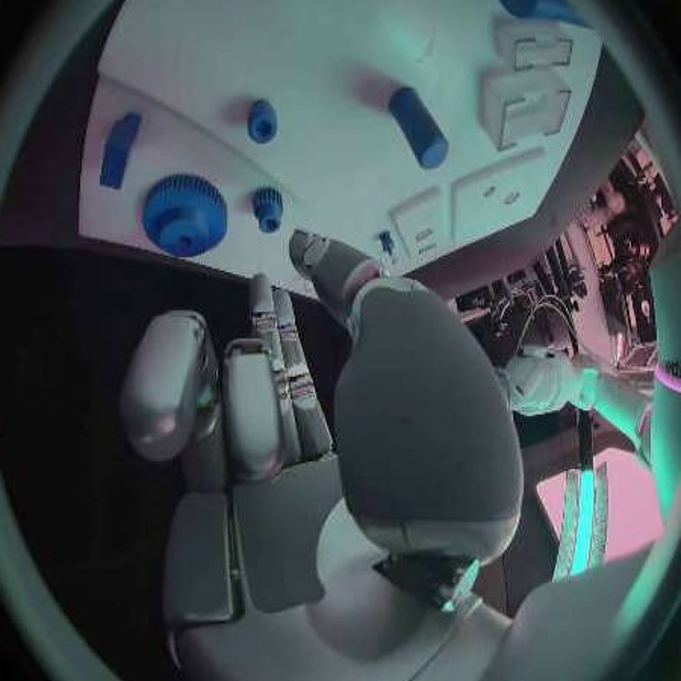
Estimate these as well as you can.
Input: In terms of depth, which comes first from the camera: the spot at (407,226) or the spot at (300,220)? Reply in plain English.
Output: Between the spot at (407,226) and the spot at (300,220), the one more in the foreground is the spot at (300,220).
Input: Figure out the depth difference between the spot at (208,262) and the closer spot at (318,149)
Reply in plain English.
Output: Seen from the camera, the spot at (208,262) lies further off than the spot at (318,149) by about 0.068m.
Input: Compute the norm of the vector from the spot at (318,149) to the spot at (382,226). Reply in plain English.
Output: Between the spot at (318,149) and the spot at (382,226), the distance is 0.114m.
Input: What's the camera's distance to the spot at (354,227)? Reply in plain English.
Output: The camera sees the spot at (354,227) at a depth of 0.187m.
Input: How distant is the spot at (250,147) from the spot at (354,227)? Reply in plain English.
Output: A straight line from the spot at (354,227) to the spot at (250,147) would be 0.123m long.
